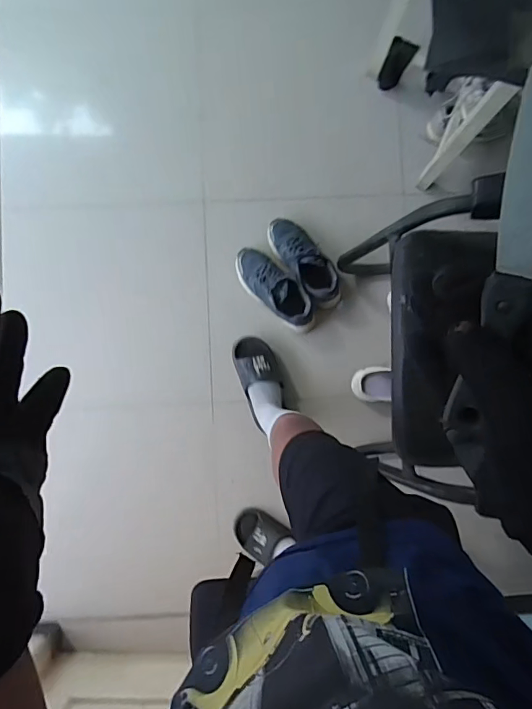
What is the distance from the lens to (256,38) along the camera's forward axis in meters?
1.349

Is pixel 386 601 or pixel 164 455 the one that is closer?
pixel 386 601

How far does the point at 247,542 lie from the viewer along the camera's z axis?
128.4cm

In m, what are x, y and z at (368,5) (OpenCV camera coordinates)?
(0.284, -0.967, 1.281)

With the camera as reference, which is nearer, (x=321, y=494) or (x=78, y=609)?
(x=321, y=494)

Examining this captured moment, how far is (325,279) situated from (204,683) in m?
1.050

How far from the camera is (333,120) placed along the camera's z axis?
1.378 metres

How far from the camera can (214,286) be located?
1.370 metres

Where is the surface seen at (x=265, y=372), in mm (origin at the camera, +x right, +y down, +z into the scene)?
(-3, 50, 1273)

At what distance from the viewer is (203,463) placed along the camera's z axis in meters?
1.341

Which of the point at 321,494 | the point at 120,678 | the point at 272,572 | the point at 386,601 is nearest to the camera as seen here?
the point at 386,601

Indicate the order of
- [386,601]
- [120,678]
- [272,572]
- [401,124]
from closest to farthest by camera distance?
[386,601] < [272,572] < [120,678] < [401,124]

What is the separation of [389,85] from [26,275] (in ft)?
3.926

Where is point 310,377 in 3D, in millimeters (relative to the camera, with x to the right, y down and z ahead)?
(129, 65, 1329)

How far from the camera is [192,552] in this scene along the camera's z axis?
1302 mm

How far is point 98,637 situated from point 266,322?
3.262 ft

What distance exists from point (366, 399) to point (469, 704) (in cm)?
108.8

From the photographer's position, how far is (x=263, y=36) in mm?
1348

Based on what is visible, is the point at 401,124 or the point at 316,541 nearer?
the point at 316,541

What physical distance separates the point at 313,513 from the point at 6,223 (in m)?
1.281

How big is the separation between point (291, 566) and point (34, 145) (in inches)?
56.19

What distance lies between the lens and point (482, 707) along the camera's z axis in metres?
0.229

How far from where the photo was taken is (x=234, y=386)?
134.9 cm
